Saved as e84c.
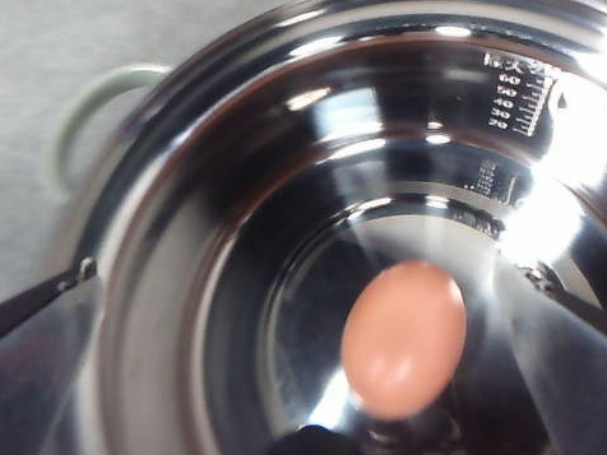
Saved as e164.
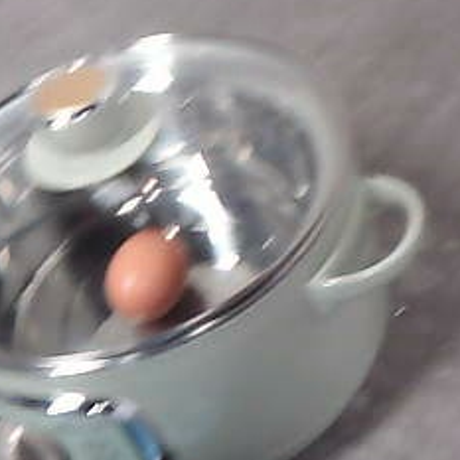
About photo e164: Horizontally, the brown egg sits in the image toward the left.
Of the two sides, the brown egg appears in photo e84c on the right.
